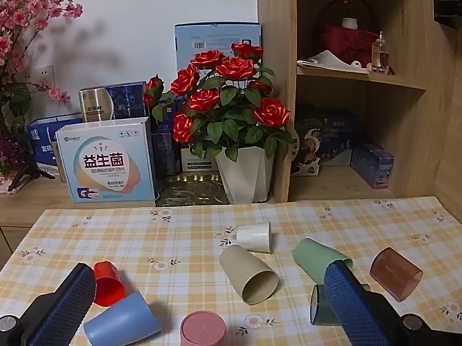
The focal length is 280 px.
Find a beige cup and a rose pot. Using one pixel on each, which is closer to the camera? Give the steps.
Beige cup: pixel (255, 290), depth ≈ 46.7 cm
Rose pot: pixel (247, 178), depth ≈ 72.0 cm
Depths: 46.7 < 72.0
Closer: beige cup
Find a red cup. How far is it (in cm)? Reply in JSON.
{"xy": [109, 289], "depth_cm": 46.5}
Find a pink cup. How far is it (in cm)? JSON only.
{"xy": [204, 343], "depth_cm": 28.2}
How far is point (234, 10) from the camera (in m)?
0.827
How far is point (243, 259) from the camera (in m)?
0.468
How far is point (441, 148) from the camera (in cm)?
65.8
